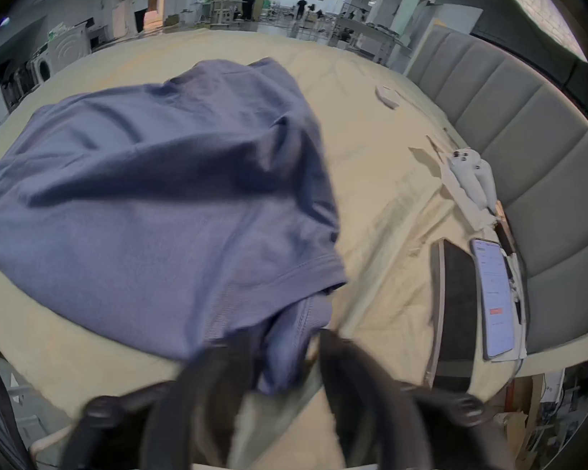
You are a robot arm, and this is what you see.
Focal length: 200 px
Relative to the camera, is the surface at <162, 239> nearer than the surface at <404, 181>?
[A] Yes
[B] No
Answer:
A
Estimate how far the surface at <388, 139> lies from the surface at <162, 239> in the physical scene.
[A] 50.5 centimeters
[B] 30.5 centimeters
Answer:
B
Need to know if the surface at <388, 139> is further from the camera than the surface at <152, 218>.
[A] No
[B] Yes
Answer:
B
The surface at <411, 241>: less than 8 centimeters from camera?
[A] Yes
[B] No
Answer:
B
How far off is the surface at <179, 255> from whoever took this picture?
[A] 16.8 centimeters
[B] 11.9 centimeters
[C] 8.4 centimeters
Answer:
B
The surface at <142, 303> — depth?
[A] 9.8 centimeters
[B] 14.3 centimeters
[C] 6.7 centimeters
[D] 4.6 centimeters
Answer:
A
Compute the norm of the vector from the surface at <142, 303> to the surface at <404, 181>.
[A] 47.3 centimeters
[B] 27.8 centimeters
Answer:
B
